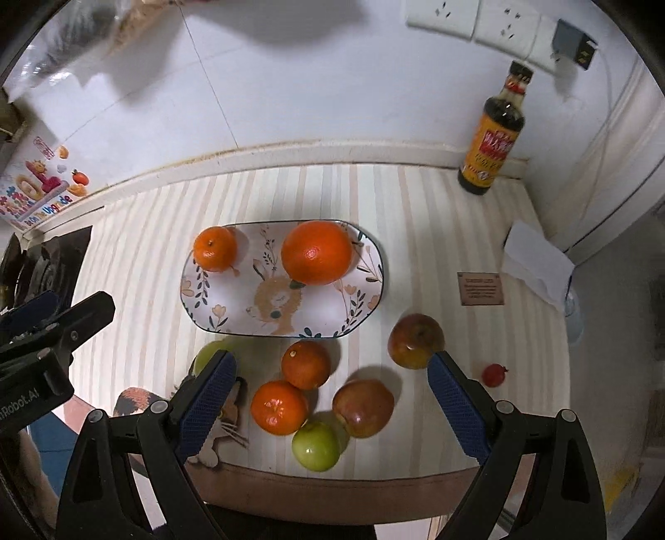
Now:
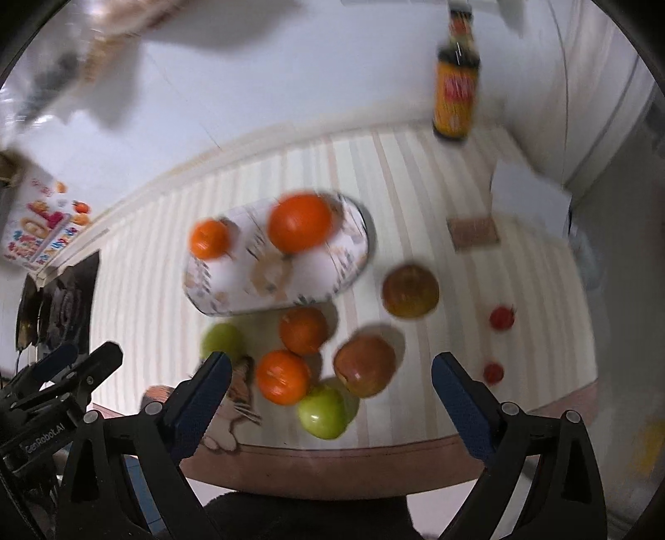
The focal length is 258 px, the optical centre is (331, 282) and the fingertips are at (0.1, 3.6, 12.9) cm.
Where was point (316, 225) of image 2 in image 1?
[334, 261]
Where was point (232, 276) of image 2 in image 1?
[234, 291]
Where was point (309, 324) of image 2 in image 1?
[313, 361]
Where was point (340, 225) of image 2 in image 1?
[356, 263]
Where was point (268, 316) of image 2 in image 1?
[268, 343]
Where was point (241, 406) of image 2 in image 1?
[229, 426]
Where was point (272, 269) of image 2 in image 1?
[279, 295]
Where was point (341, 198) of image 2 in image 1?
[361, 233]
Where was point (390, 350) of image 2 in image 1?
[391, 397]
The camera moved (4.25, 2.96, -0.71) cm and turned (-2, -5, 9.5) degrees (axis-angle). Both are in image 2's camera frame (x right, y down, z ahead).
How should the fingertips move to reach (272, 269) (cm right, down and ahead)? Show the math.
Match in image 1: (279, 295)
Lens distortion: small
With the camera's turn undone = (279, 295) rotated by (2, 5, -9.5) degrees = (304, 292)
Parallax in x = 304 - 272 = 32 px
Pixels from centre = 304 - 331 = -27 px
Depth = (focal length × move right - pixels from centre × move ahead) / parallax = (258 × 4.25 - (-27) × (-0.71)) / 32 = (1096.5 - 19.17) / 32 = 1077.33 / 32 = 33.7 cm
Right of the camera = (x - centre x) × depth / focal length = (272 - 331) × 33.7 / 258 = -7.7 cm
Down from the camera = (y - centre y) × depth / focal length = (269 - 282) × 33.7 / 258 = -1.7 cm
From the fingertips = (right, down, depth) - fingertips = (-7.7, -1.7, 33.7) - (0.1, 3.6, 12.9) = (-7.8, -5.3, 20.8) cm
If I closed now, would that point be between the fingertips? no
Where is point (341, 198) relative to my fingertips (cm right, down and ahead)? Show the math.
Match in image 1: (361, 233)
Lens distortion: small
With the camera's turn undone = (361, 233) rotated by (2, 5, -9.5) degrees = (375, 217)
Parallax in x = 375 - 341 = 34 px
Pixels from centre = 375 - 331 = 44 px
Depth = (focal length × move right - pixels from centre × move ahead) / parallax = (258 × 4.25 - 44 × (-0.71)) / 34 = (1096.5 - (-31.24)) / 34 = 1127.74 / 34 = 33.2 cm
Right of the camera ≈ 1.4 cm
Down from the camera ≈ -11.2 cm
From the fingertips = (right, down, depth) - fingertips = (1.4, -11.2, 33.2) - (0.1, 3.6, 12.9) = (1.3, -14.8, 20.3) cm
If I closed now, would that point be between the fingertips? no
